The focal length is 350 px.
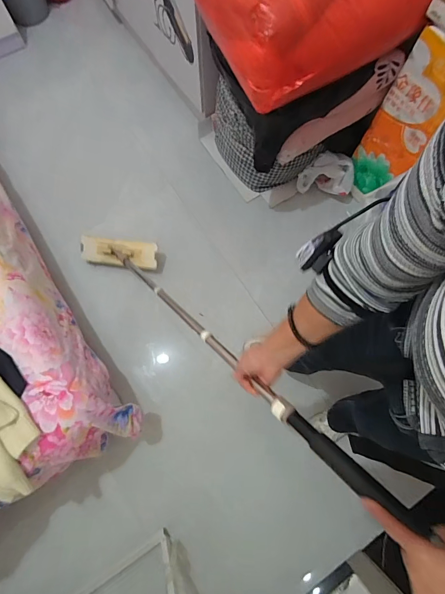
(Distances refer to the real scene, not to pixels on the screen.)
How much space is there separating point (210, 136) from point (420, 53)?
87.2 centimetres

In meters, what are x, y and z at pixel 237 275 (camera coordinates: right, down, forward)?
(0.066, -0.090, 1.470)

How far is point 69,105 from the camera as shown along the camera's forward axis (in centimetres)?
177.4

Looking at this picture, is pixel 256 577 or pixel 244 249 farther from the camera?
pixel 244 249

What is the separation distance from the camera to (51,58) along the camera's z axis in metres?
1.681

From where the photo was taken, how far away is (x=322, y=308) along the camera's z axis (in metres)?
0.472

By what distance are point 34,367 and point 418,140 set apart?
4.368 feet

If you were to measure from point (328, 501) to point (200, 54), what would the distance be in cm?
172.9

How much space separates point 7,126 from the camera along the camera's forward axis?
1.753 metres

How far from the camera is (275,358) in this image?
1.846 ft

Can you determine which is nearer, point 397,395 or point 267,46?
point 397,395

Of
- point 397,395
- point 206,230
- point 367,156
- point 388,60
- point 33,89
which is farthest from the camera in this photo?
point 33,89

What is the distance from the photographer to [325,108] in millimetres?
1063

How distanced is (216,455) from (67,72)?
189.2 centimetres

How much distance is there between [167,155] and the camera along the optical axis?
1.666 m

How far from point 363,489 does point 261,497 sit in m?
0.949

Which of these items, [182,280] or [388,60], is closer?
[388,60]

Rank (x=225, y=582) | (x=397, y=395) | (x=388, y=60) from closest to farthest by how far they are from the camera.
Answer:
(x=397, y=395)
(x=388, y=60)
(x=225, y=582)

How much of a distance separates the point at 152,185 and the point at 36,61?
0.821m

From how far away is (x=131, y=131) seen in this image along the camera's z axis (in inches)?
70.31

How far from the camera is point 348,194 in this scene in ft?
4.870

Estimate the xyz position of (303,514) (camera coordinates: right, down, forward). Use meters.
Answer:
(0.295, 0.794, 1.240)

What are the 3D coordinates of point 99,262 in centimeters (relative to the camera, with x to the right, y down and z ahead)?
(-49.2, -13.7, 139.4)
